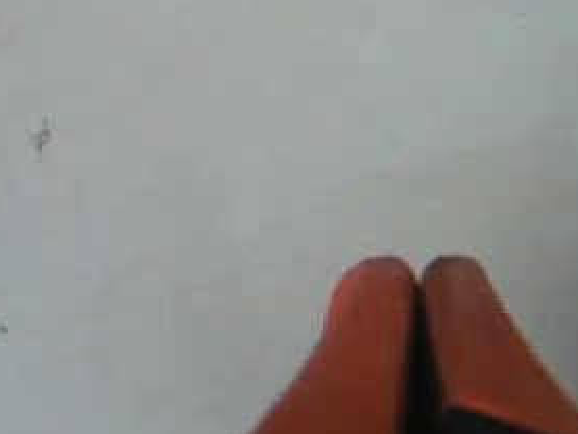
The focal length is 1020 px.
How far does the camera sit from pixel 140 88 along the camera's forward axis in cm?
22.0

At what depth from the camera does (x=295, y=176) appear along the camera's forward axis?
0.215 meters

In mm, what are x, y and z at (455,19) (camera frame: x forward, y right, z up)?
(216, 36, 42)

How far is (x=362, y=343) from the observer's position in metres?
0.097

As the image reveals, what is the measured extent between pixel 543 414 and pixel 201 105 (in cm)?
14.6

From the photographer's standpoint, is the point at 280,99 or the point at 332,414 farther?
the point at 280,99

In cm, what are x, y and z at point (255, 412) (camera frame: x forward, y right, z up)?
(21.1, -0.6, -3.7)

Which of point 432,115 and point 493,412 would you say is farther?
point 432,115

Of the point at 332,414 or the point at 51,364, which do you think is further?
the point at 51,364

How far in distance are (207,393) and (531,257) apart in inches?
2.74

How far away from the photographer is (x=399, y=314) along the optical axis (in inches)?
4.00

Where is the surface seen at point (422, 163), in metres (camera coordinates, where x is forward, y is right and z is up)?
(0.213, 0.028, 0.011)

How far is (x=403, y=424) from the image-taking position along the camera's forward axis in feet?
0.290

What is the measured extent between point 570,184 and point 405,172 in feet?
0.113

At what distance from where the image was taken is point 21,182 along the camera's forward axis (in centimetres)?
22.0

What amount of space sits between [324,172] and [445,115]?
1.11 inches

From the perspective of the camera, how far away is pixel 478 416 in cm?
8.5

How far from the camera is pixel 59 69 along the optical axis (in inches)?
8.74

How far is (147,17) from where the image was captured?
0.728ft

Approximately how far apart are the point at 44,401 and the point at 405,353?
13.4cm
